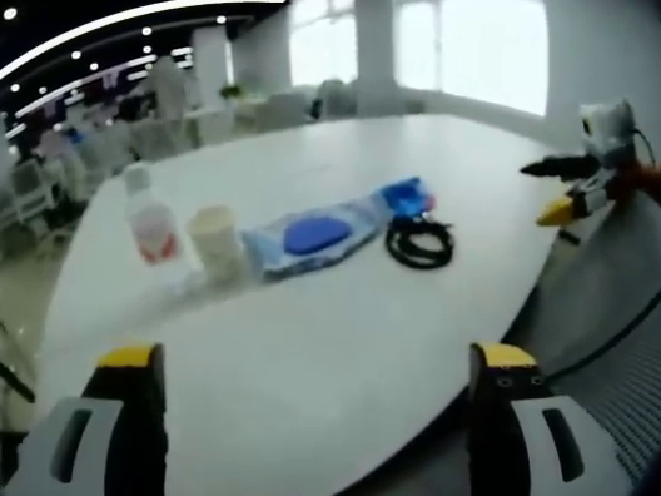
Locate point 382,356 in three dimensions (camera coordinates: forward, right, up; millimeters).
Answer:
(247, 53, -108)

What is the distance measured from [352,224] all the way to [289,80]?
471.2 cm

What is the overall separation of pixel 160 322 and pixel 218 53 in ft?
19.98

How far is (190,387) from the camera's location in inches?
8.16

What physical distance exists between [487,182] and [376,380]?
633mm

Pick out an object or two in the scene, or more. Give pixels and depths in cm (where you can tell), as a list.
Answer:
- white table (316, 343): 26.1 cm
- coiled black cable (420, 244)
- pale cup (213, 239): 29.0 cm
- blue packet (406, 197): 49.7 cm
- blue disc (309, 238): 39.8 cm
- pink label (150, 221): 24.4 cm

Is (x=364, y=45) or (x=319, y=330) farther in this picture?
(x=364, y=45)

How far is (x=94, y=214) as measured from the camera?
0.52 meters

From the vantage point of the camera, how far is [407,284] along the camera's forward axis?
329mm

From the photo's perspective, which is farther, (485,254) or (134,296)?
(485,254)

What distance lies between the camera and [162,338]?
250mm

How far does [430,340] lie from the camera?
0.26 m

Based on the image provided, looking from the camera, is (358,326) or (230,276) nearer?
(358,326)

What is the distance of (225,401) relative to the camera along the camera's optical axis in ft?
0.66

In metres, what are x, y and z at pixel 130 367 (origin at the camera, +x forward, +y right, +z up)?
(0.070, -0.073, -0.046)

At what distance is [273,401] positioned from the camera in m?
0.21

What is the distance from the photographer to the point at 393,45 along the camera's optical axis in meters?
2.31

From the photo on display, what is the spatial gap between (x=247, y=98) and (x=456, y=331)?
3744 mm
